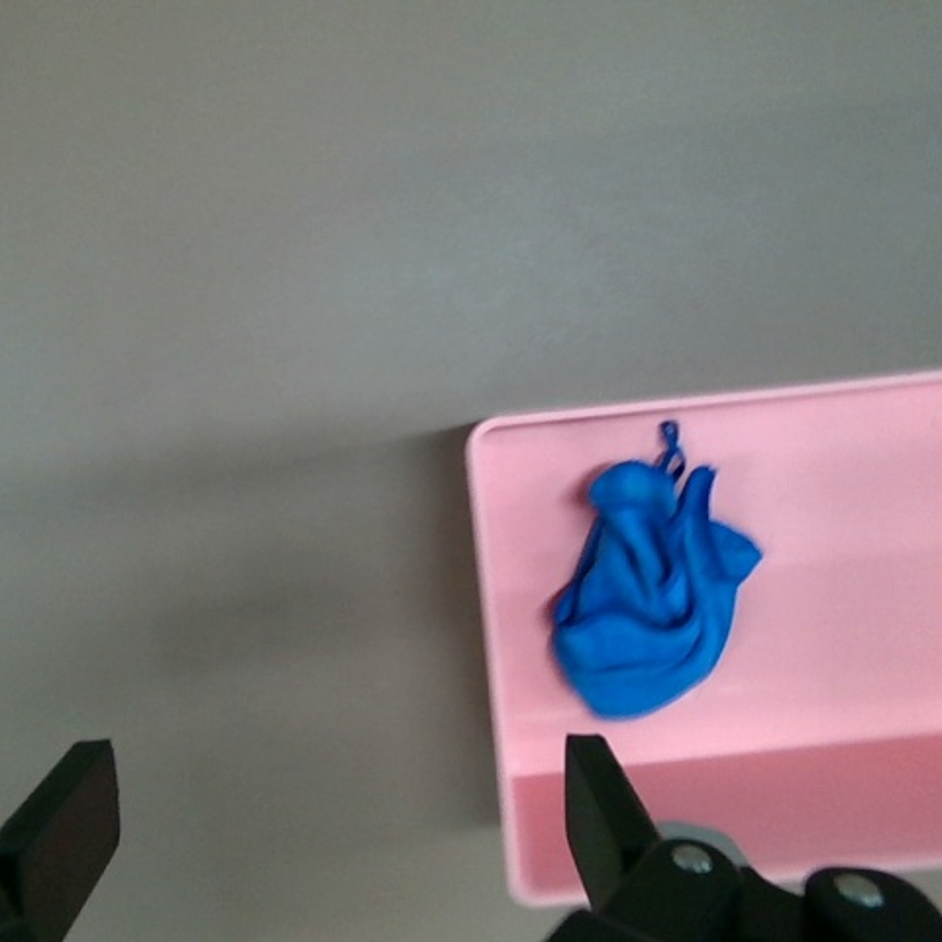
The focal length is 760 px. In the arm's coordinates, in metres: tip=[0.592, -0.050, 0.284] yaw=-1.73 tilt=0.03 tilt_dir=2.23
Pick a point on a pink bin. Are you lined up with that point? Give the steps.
Pink bin: pixel (858, 493)
Spot straight below the gripper: (378, 511)
Gap right in the image ≈ 0.276 m
Gap up in the image ≈ 0.008 m
Image right, in the arm's axes = (cos(yaw), sin(yaw)) = (cos(-1.73), sin(-1.73)) = (-0.159, -0.987)
Image up, in the arm's axes = (-sin(yaw), cos(yaw)) = (0.987, -0.159)
Move = gap right × image right + gap up × image up = 0.276 × (-0.159, -0.987) + 0.008 × (0.987, -0.159) = (-0.036, -0.274) m
New position = tip + move = (0.592, -0.050) + (-0.036, -0.274) = (0.556, -0.324) m
Distance to move = √((-0.036)² + (-0.274)²) = 0.276 m
Lined up (within 0.02 m)? 0.276 ≥ 0.02, so no
